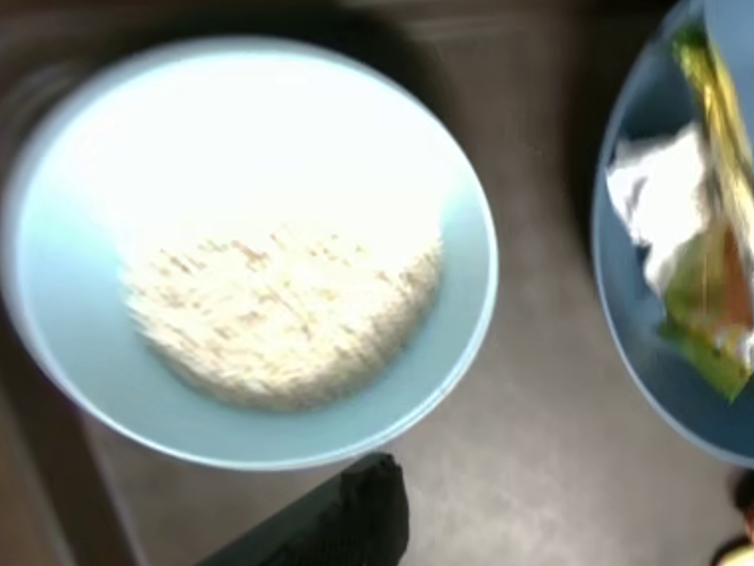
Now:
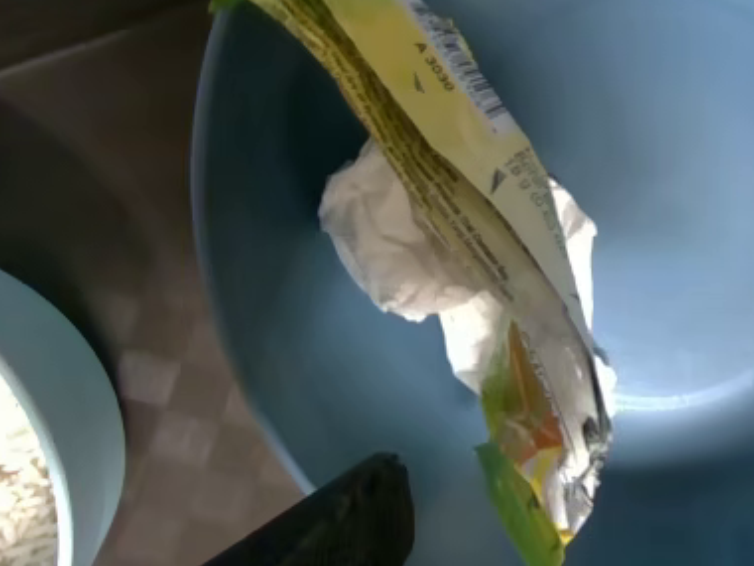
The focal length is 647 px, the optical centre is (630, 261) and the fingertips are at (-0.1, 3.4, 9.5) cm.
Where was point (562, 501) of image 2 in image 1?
[748, 353]
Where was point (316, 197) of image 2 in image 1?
[612, 148]
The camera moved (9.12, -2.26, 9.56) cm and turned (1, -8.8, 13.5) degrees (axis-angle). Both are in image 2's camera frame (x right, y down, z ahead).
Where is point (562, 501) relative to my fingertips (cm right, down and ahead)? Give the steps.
Same point in image 1: (748, 353)
Lens distortion: small
Corrected for the turn = (748, 353) rotated by (-1, 8.8, -13.5) degrees = (875, 325)
Shift in x = 875 - 562 = 313 px
Pixels from centre = 875 - 630 = 245 px
Depth = (focal length * move right - pixels from centre * move ahead) / shift = (647 * 9.12 - 245 * 9.56) / 313 = (5900.64 - 2342.2) / 313 = 3558.44 / 313 = 11.4 cm
Right of the camera = (x - centre x) * depth / focal length = (562 - 630) * 11.4 / 647 = -1.2 cm
Down from the camera = (y - centre y) * depth / focal length = (501 - 261) * 11.4 / 647 = 4.2 cm
Offset = (right, down, depth) - fingertips = (-1.2, 4.2, 11.4) - (-0.1, 3.4, 9.5) = (-1.1, 0.8, 1.9) cm
Between the fingers? maybe
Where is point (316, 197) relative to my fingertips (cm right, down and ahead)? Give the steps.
Same point in image 1: (612, 148)
Lens distortion: small
Corrected for the turn = (612, 148) rotated by (-1, 8.8, -13.5) degrees = (686, 155)
Shift in x = 686 - 316 = 370 px
Pixels from centre = 686 - 630 = 56 px
Depth = (focal length * move right - pixels from centre * move ahead) / shift = (647 * 9.12 - 56 * 9.56) / 370 = (5900.64 - 535.36) / 370 = 5365.28 / 370 = 14.5 cm
Right of the camera = (x - centre x) * depth / focal length = (316 - 630) * 14.5 / 647 = -7.0 cm
Down from the camera = (y - centre y) * depth / focal length = (197 - 261) * 14.5 / 647 = -1.4 cm
Offset = (right, down, depth) - fingertips = (-7.0, -1.4, 14.5) - (-0.1, 3.4, 9.5) = (-6.9, -4.8, 5.0) cm
Between the fingers? no
